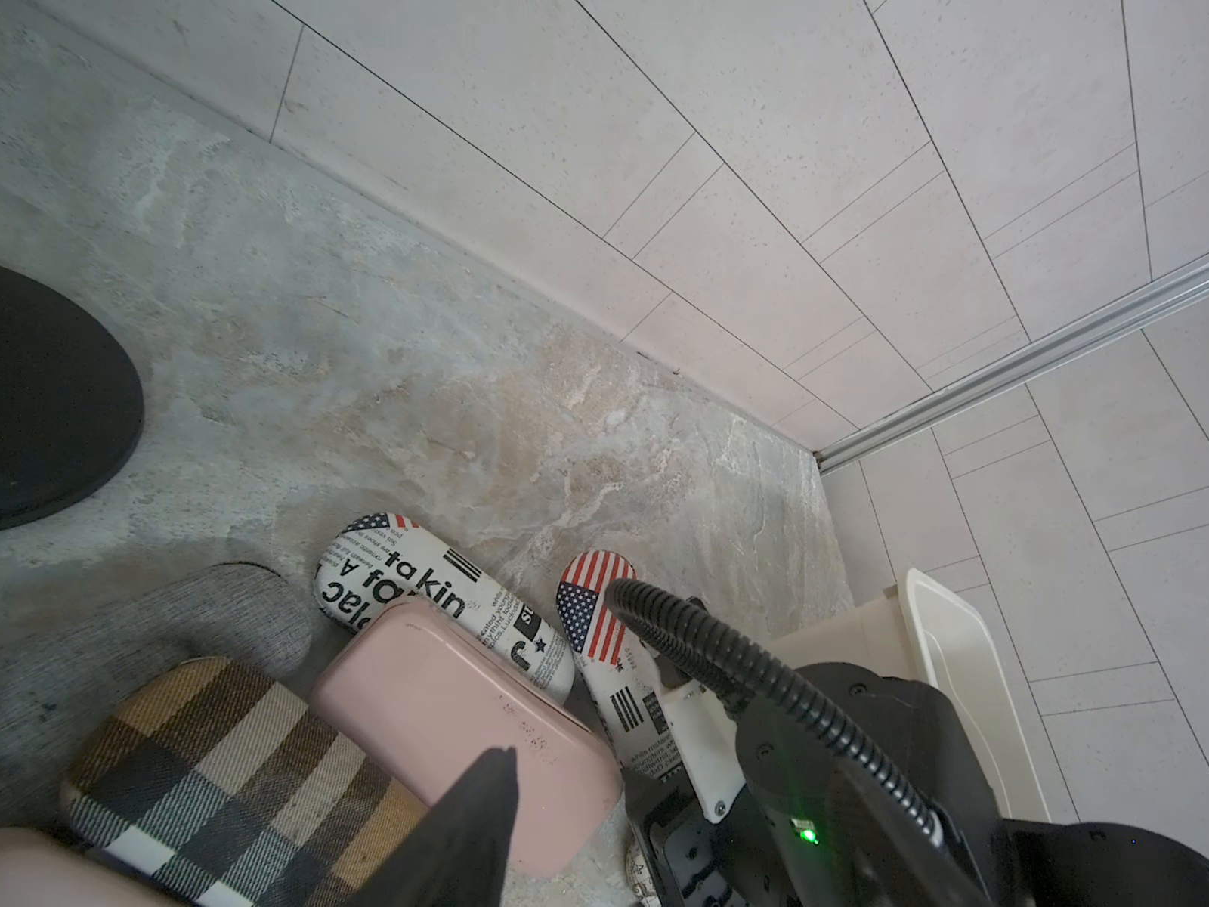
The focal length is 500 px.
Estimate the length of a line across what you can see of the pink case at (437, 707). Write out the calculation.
True span ~ 16.6 cm
Opposite edges: (354, 639), (590, 835)
Apparent span = sqrt((590 - 354)**2 + (835 - 639)**2) = 307 px
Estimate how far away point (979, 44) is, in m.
0.369
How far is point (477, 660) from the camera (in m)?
0.259
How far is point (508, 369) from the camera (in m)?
0.412
